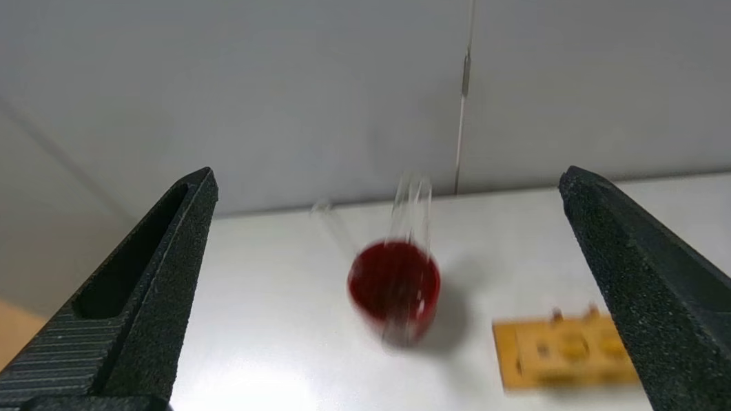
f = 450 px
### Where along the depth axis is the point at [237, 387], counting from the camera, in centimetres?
45.6 cm

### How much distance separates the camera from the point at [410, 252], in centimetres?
41.8 cm

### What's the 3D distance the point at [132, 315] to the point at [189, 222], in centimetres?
3.1 cm

